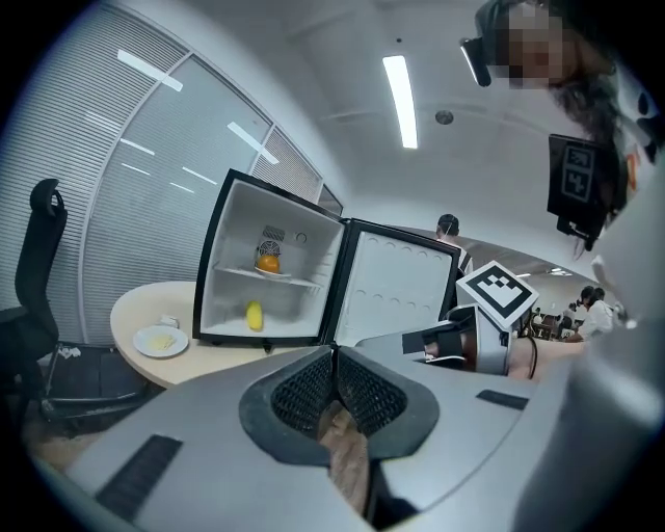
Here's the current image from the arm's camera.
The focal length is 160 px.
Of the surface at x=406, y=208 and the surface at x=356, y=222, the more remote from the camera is the surface at x=406, y=208.
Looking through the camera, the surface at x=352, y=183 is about three hundred two centimetres away.
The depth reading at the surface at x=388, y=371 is seven centimetres.
